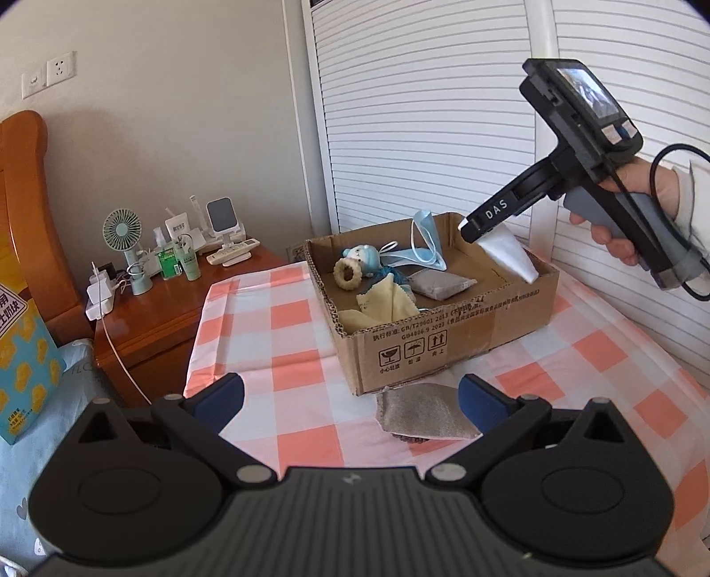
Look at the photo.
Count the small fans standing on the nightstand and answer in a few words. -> One fan
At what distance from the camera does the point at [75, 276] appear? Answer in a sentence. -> As far as I can tell, the point at [75, 276] is 71.6cm from the camera.
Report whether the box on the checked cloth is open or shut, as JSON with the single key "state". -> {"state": "open"}
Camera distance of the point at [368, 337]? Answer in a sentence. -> From the viewpoint of this photo, the point at [368, 337] is 27.4cm away.
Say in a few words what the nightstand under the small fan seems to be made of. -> Reddish-brown wood
